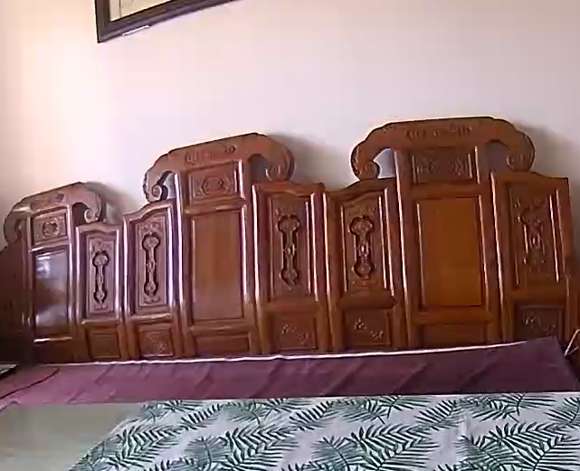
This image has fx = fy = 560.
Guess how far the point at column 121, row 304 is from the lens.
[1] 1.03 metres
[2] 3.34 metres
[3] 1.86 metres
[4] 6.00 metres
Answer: 3
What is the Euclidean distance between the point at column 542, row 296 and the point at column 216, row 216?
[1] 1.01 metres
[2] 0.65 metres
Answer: 1
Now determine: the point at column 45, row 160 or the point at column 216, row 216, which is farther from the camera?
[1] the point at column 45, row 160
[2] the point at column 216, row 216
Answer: 1
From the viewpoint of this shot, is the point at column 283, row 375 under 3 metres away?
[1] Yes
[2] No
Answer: 1
